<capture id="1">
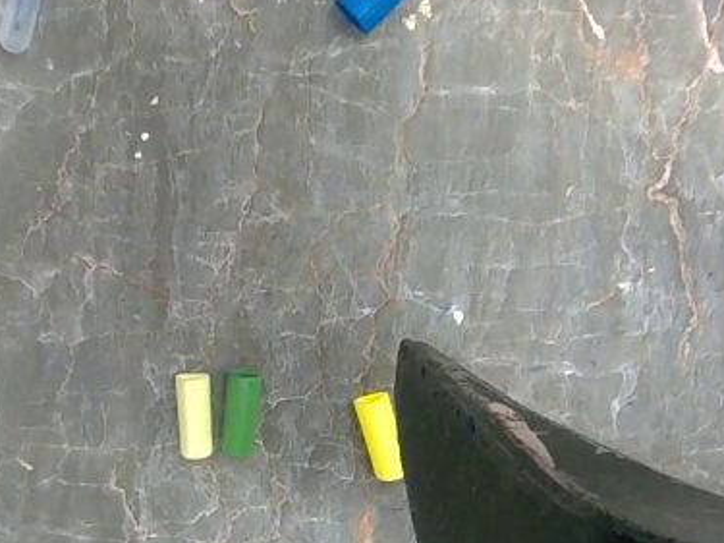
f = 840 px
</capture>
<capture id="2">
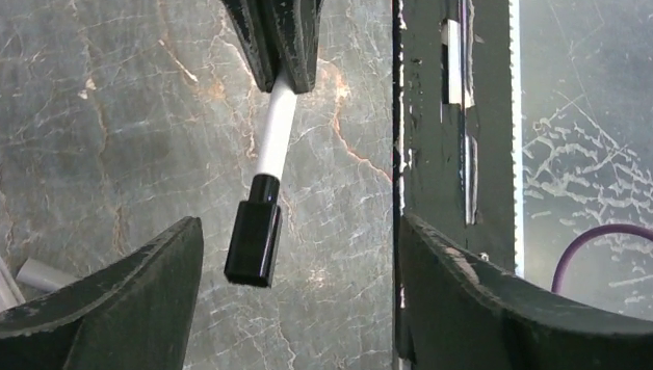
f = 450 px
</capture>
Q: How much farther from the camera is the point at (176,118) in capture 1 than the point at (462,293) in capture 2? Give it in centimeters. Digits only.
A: 21.2
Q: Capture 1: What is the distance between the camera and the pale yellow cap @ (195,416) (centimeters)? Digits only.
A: 30.5
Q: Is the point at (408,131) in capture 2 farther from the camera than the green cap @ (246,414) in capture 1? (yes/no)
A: Yes
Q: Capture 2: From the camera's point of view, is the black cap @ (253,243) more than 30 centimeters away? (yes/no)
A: No
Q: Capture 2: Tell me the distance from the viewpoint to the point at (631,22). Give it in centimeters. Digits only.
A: 47.2
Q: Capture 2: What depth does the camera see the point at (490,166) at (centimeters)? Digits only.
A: 38.1
